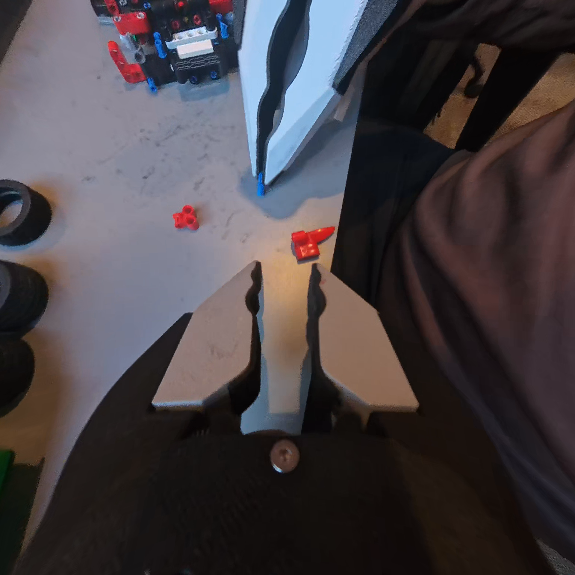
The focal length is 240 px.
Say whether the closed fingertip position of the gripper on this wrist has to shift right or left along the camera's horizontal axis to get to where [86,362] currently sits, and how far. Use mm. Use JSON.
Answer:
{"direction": "left", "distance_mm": 125}

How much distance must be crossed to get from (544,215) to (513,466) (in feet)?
0.458

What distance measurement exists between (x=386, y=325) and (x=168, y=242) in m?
0.149

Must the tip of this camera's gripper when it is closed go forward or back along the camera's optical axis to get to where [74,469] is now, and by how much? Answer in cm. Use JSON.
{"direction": "back", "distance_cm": 10.1}

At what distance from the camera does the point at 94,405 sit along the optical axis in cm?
14.5

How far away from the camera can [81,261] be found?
163mm

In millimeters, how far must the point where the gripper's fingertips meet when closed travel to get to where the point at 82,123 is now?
197

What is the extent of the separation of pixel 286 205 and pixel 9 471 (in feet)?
0.749

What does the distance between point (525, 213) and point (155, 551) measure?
20.2 cm

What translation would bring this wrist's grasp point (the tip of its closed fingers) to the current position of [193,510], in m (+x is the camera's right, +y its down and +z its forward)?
(-0.016, 0.054, -0.110)

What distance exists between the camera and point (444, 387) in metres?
0.067

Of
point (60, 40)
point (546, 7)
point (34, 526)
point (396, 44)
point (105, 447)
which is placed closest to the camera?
point (105, 447)

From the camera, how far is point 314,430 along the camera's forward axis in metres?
0.152

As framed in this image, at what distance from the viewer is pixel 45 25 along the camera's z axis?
0.678 ft

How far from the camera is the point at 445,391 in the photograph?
0.218 feet

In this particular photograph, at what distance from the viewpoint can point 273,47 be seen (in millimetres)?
124

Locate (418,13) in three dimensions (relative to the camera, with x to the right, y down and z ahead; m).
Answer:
(0.098, -0.205, 0.180)

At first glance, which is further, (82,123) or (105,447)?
(82,123)

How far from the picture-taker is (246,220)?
0.171 metres

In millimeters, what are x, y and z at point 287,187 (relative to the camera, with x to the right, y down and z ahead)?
(0, -74, 177)

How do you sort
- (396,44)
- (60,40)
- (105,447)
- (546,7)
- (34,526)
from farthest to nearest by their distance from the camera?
(396,44) → (60,40) → (546,7) → (34,526) → (105,447)

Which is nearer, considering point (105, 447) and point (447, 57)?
point (105, 447)

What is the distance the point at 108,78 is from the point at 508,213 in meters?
0.309

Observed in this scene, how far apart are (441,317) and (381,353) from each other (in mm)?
111

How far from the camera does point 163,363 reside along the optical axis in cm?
7.4

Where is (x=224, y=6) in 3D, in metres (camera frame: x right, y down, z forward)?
(-0.047, -0.210, 0.180)

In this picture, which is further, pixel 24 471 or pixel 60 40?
pixel 60 40
